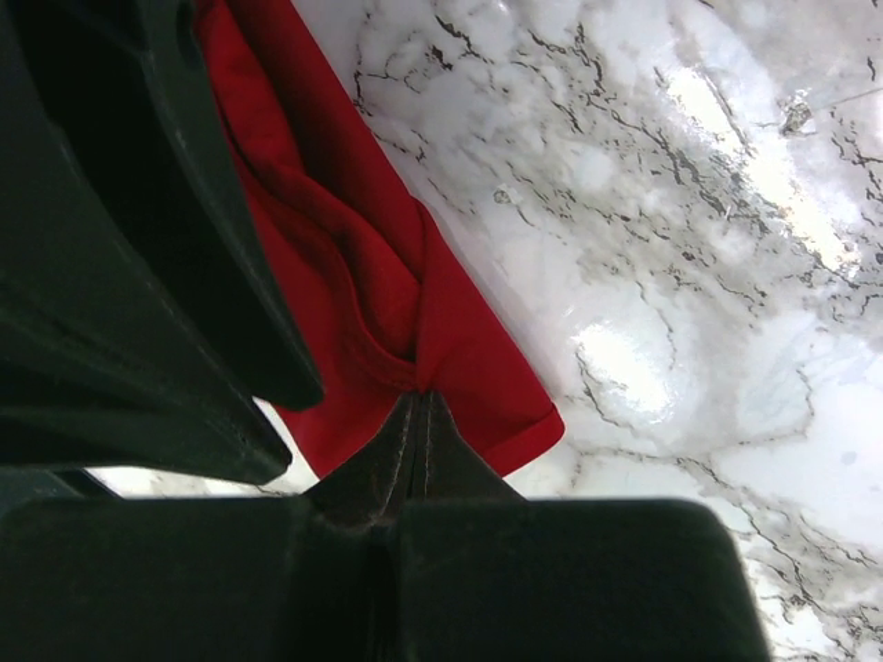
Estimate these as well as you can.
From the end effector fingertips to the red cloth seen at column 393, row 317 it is 2.5 cm.
